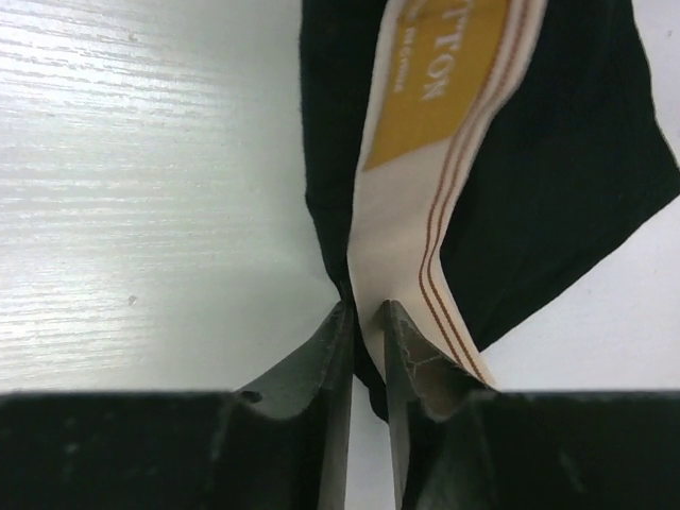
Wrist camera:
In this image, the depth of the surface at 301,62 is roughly 14.0 centimetres.
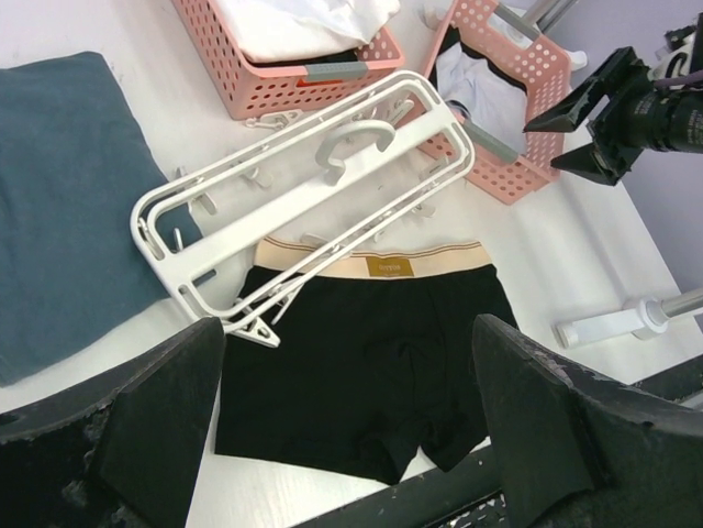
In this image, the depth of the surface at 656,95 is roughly 45.9 centimetres.
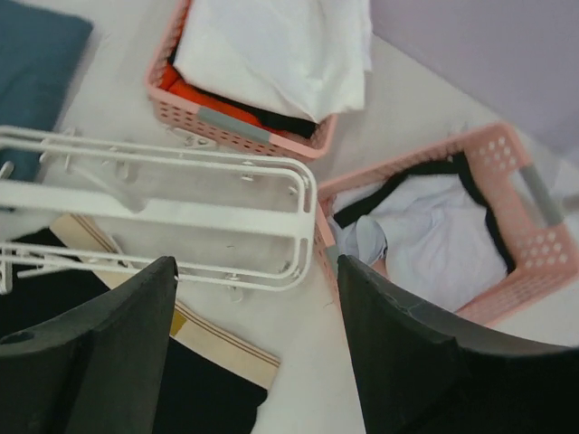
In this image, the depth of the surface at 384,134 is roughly 55.9 centimetres.
